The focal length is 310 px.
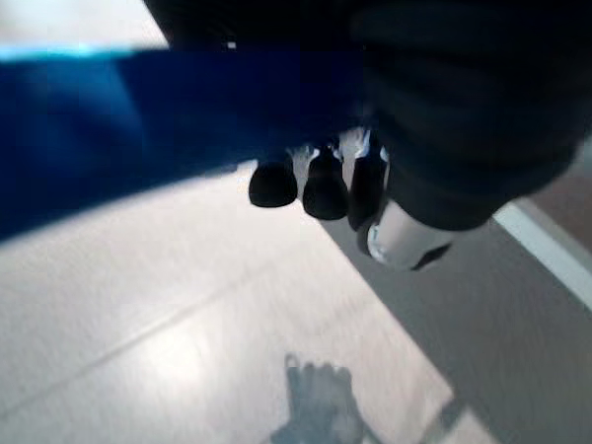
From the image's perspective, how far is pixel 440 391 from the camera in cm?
36.5

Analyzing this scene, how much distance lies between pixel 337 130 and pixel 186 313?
0.331 m

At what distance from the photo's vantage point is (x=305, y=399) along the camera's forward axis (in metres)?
0.328

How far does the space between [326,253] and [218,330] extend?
17.8 centimetres

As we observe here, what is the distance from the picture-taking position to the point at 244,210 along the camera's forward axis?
1.474 ft

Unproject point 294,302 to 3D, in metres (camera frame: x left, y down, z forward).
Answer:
(0.002, 0.103, 0.386)

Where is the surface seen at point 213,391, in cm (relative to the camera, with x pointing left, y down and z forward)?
(8.5, 17.6, 31.3)

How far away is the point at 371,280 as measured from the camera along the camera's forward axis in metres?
0.428

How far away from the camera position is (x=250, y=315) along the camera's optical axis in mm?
364

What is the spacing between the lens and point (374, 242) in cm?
8.2

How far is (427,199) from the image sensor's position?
59 mm

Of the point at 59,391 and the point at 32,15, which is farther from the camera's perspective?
the point at 32,15

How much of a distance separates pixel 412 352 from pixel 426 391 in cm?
4.6

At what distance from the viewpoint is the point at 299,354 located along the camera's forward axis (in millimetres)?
353

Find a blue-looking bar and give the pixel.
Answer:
(133, 125)

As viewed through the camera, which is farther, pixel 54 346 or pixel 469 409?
pixel 469 409

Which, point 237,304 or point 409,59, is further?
point 237,304

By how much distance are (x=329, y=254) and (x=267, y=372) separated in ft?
0.583
